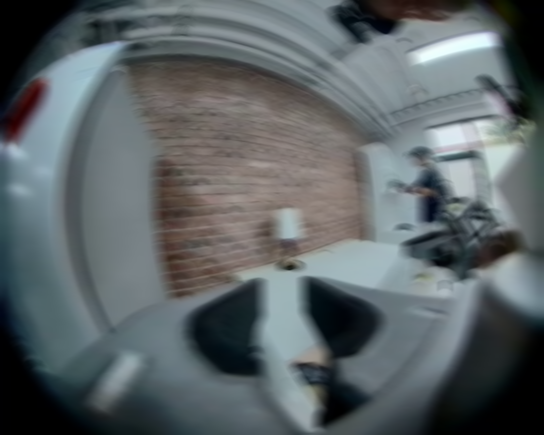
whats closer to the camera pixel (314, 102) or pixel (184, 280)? Pixel (184, 280).
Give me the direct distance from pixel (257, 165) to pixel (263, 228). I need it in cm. 42.3 cm.
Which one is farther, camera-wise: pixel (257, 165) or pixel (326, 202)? Pixel (326, 202).
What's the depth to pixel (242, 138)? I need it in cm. 75.5 cm.
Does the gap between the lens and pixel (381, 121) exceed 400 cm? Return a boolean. False
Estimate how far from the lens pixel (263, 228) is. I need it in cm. 82.8 cm.
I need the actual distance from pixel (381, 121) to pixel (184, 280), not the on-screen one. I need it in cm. 343.4 cm.
